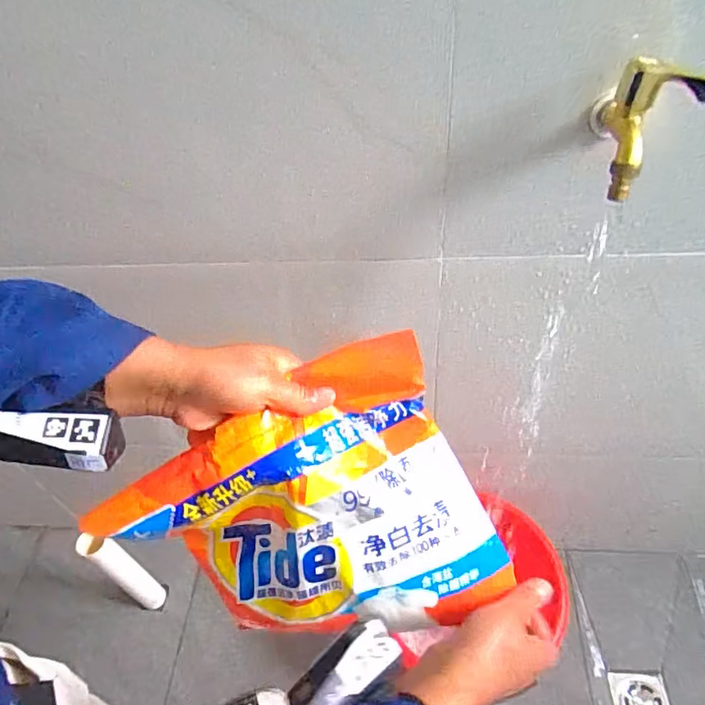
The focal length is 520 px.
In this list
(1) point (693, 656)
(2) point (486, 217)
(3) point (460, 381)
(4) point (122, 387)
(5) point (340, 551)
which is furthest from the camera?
(1) point (693, 656)

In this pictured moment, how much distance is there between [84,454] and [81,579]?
40.03 inches

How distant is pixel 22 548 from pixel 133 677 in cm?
35.8

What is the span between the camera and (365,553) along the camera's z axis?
1.235 feet

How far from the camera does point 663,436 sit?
787 millimetres

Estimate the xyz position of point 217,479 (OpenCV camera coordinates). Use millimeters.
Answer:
(-90, 84, 347)

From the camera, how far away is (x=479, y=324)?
637mm

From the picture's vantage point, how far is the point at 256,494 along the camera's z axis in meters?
0.36

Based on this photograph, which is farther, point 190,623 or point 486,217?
point 190,623

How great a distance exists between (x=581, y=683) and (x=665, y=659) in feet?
0.58

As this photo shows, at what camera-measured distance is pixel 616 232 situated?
0.53m

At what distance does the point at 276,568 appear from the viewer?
404 millimetres

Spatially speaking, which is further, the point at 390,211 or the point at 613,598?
the point at 613,598

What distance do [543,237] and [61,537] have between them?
114.9cm

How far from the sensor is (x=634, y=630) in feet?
3.35

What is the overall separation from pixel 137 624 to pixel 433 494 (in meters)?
0.98

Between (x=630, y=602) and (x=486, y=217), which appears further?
(x=630, y=602)

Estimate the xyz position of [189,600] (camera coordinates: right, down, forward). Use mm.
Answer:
(-349, 532, 1113)

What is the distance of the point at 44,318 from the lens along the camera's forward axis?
313mm

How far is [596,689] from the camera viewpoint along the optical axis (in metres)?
0.95

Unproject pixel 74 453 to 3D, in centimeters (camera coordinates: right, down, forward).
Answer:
(-15.7, 5.7, 29.6)

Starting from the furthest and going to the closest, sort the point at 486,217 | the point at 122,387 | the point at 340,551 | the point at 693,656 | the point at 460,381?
the point at 693,656, the point at 460,381, the point at 486,217, the point at 340,551, the point at 122,387

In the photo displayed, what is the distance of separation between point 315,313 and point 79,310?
1.145 ft
